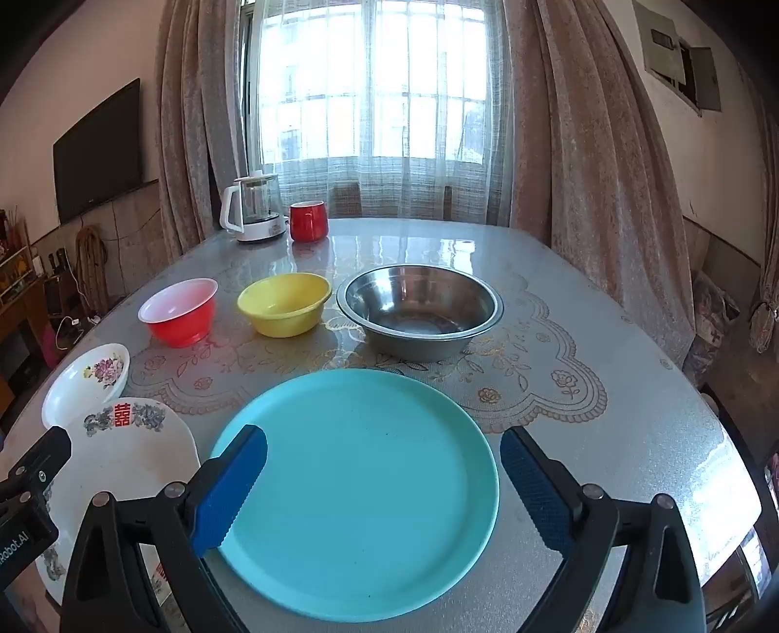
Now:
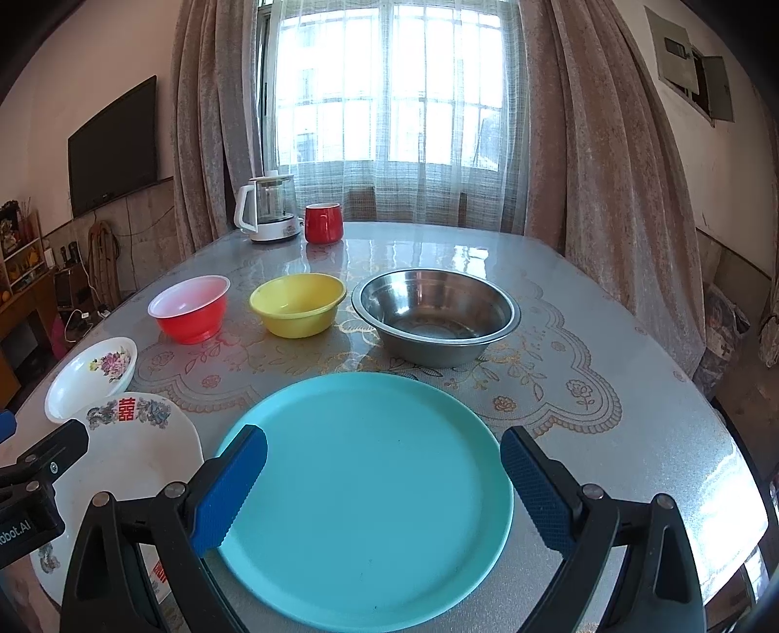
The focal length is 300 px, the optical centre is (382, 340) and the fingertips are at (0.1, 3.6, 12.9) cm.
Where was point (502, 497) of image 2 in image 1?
[488, 487]
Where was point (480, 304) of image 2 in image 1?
[464, 297]
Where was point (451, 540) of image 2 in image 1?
[439, 529]
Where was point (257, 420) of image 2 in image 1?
[251, 420]
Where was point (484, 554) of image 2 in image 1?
[472, 543]
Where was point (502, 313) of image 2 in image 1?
[486, 306]
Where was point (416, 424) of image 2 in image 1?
[403, 419]
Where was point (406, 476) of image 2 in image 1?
[395, 470]
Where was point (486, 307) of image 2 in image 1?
[470, 300]
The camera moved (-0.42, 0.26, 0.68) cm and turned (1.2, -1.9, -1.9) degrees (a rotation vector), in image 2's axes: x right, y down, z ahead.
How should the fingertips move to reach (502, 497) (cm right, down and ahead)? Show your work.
Same point in image 1: (488, 487)
Lens distortion: too large to triangulate
Depth by eye ~ 16.6 cm
Right of the camera ~ 7.9 cm
Down from the camera ~ 10.3 cm
From the fingertips = (right, down, depth) - fingertips = (7.9, 10.3, 16.6) - (0.1, 3.6, 12.9) = (7.8, 6.7, 3.7) cm
Between the fingers? no
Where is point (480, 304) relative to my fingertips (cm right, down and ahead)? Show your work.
Same point in image 1: (464, 297)
Lens distortion: small
Without the rotation = (464, 297) rotated by (-1.2, 1.9, 1.9) degrees = (476, 306)
Shift in x = 476 - 480 = -4 px, too small to triangulate
Depth by eye ~ 33.5 cm
Right of the camera ~ 11.4 cm
Down from the camera ~ -4.2 cm
From the fingertips = (right, down, depth) - fingertips = (11.4, -4.2, 33.5) - (0.1, 3.6, 12.9) = (11.3, -7.8, 20.6) cm
Between the fingers? no
